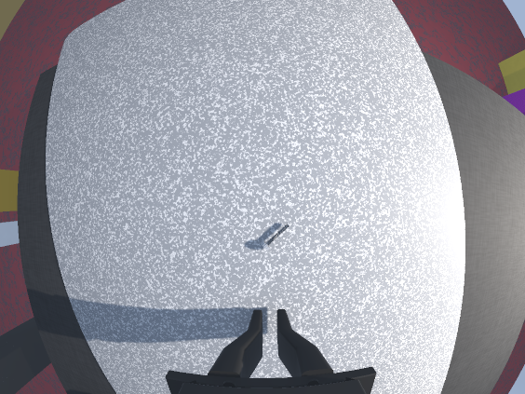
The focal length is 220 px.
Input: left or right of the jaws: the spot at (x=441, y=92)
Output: right
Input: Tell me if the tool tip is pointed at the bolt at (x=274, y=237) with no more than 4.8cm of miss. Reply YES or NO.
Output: NO
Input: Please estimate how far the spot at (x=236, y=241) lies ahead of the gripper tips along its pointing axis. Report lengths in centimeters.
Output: 0.5cm
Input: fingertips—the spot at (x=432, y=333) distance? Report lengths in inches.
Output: 6.7in
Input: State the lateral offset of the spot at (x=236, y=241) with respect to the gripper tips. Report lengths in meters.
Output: 0.022m left
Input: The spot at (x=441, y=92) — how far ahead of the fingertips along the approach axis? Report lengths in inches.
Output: 0.4in
